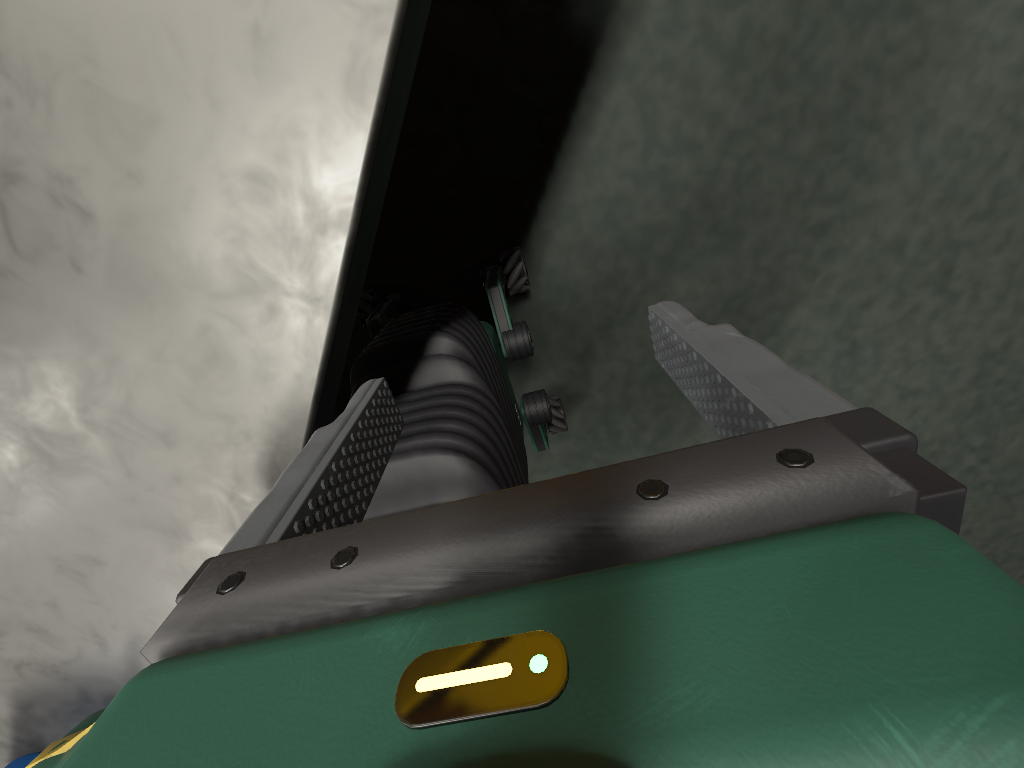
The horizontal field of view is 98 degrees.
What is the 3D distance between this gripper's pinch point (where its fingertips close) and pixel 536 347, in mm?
1173

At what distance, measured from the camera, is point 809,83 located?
3.506 ft

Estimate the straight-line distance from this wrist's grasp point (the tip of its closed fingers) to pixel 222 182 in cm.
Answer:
35.5

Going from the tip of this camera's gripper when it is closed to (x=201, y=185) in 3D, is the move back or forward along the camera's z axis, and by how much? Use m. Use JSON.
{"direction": "forward", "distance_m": 0.192}

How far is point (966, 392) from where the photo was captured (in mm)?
1418

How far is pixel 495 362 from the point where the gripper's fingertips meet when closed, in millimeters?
762

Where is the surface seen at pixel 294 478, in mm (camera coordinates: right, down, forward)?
(-62, 27, 125)

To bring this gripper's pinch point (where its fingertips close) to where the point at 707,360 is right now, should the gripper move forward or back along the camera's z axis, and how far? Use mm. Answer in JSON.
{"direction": "back", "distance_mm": 64}

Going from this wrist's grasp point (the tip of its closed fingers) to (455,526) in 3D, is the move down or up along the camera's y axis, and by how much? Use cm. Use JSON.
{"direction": "down", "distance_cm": 3.0}

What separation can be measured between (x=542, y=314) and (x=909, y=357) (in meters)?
1.146

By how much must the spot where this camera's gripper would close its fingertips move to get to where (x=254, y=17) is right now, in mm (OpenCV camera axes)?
(-195, -266, 144)

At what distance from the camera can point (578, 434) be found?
1.482m

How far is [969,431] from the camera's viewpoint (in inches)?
58.21

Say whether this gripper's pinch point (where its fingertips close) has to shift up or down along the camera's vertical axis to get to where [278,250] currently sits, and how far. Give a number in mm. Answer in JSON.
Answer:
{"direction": "up", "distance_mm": 114}

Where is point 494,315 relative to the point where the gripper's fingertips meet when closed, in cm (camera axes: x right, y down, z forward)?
(-4.5, -15.7, 86.9)

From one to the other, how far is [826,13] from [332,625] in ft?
4.905

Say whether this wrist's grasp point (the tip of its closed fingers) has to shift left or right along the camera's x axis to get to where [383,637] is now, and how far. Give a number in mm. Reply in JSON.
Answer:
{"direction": "left", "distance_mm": 19}

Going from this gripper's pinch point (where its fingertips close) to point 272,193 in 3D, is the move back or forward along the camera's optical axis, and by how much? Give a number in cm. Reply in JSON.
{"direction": "forward", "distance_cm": 19.4}

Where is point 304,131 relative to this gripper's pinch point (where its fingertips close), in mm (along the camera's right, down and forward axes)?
(-172, -199, 175)

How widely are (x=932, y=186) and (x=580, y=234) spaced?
92.6 centimetres
